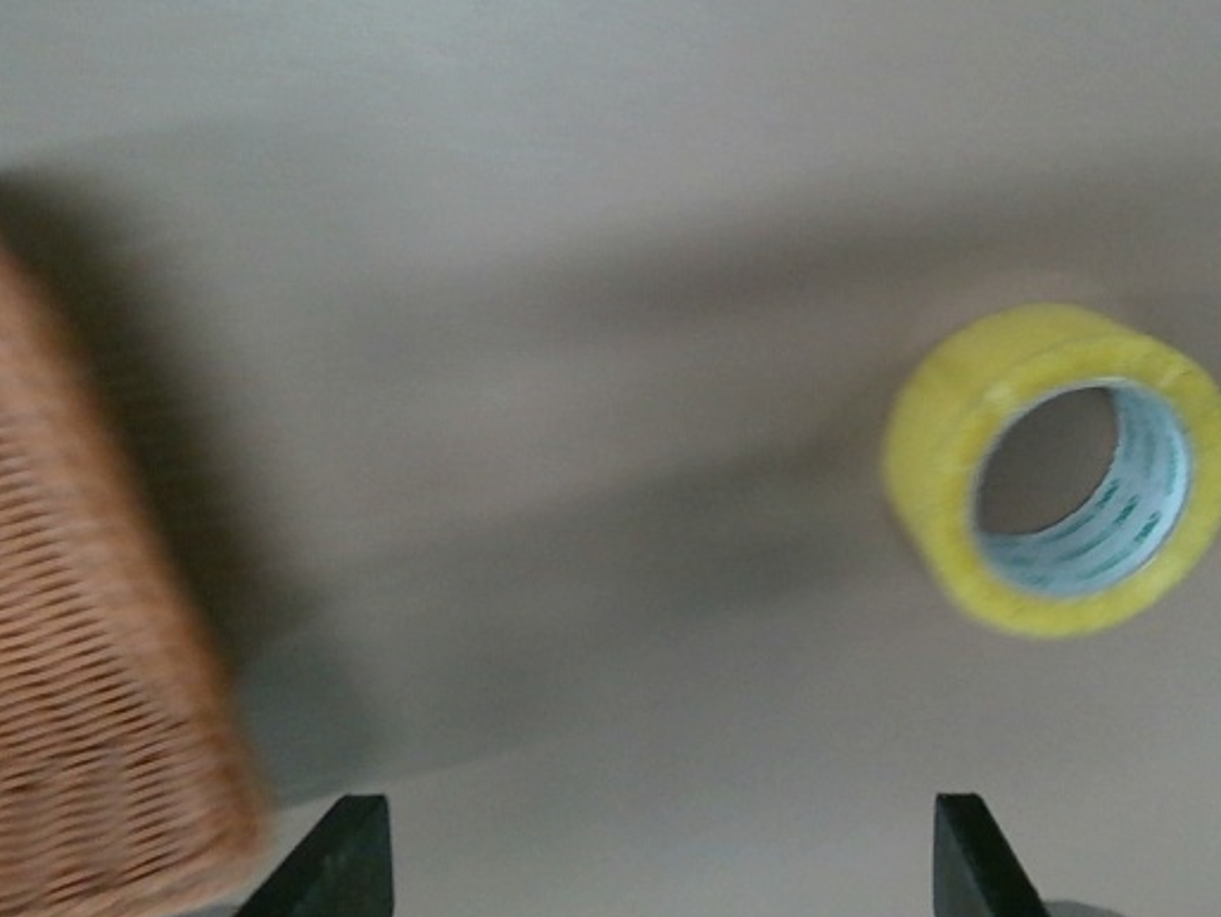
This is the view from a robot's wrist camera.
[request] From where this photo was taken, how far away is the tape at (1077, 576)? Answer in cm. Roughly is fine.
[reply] The camera is 34 cm from the tape at (1077, 576).
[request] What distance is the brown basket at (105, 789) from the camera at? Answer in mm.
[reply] About 322 mm.
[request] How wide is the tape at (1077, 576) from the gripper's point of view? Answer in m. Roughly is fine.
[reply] 0.11 m wide.
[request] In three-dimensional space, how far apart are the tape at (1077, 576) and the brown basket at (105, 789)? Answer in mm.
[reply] approx 357 mm
